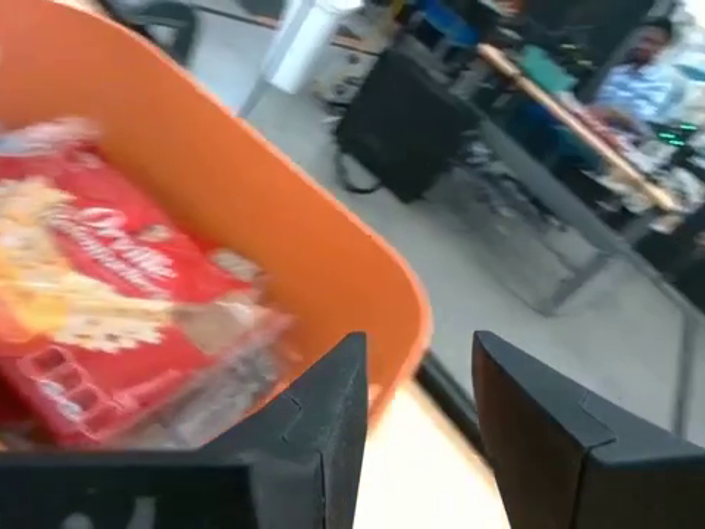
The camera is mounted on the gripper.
[request] Please give the three-axis offset from the jaws to the basket at [71, 66].
[reply] Left: 19.0 centimetres; up: 6.8 centimetres; forward: 20.0 centimetres.
[request] What's the lateral misalignment of the popcorn bag at [100, 309] relative to the jaws?
[reply] Left: 13.4 centimetres.
[request] If the hand keeps moving straight where it points, how far until the fingertips are level with the popcorn bag at [100, 309]?
[reply] 9.2 centimetres.
